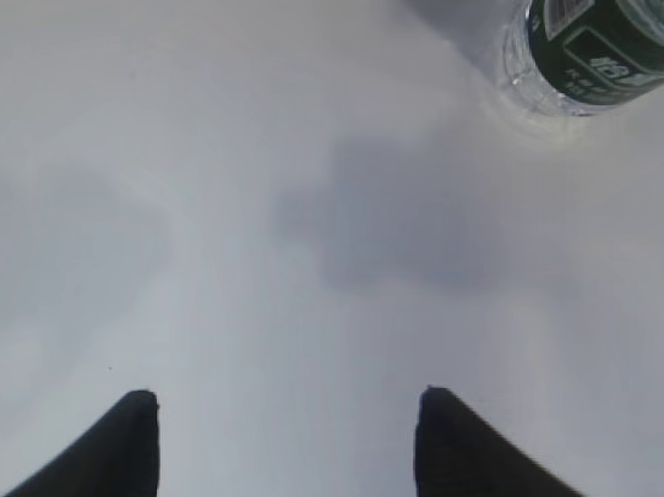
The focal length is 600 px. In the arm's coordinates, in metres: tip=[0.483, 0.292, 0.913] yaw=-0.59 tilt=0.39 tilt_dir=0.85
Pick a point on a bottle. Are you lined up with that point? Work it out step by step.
Bottle: pixel (580, 58)
Where the gripper would land: (266, 354)
Error right in the image: about 0.108 m
Error up in the image: about 0.110 m
Image right, in the arm's axes = (cos(yaw), sin(yaw)) = (cos(-0.59), sin(-0.59)) = (0.831, -0.556)
Image up, in the arm's axes = (-sin(yaw), cos(yaw)) = (0.556, 0.831)
Move = error right * image right + error up * image up = 0.108 * (0.831, -0.556) + 0.110 * (0.556, 0.831) = (0.151, 0.031) m
Target = tip + move = (0.483, 0.292) + (0.151, 0.031) = (0.634, 0.323) m
Distance to move = sqrt(0.151^2 + 0.031^2) = 0.154 m
Lined up (within 0.02 m)? 0.154 >= 0.02, so no
